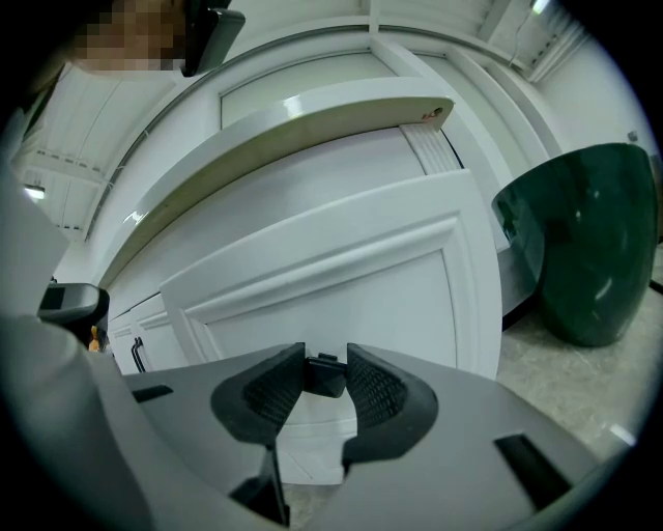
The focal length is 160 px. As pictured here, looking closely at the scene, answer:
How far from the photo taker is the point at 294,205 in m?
0.146

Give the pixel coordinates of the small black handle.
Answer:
[323,379]

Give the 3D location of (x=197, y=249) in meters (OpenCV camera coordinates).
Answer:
(-0.158, -0.020, 0.153)

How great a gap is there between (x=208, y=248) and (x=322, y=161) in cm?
15.8

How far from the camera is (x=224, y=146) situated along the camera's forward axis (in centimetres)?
11.0

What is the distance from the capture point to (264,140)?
0.122 meters

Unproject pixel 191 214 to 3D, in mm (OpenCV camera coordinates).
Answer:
(-177, -66, 155)

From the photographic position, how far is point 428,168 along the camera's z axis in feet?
0.448

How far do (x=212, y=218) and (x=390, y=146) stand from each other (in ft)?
0.708

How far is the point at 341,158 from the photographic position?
0.145 meters

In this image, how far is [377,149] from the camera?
143 millimetres

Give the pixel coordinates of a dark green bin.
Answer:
(580, 249)

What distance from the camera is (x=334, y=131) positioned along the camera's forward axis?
0.136m

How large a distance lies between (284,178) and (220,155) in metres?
0.070

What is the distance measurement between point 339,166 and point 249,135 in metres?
0.093

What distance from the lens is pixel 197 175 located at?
0.124 m
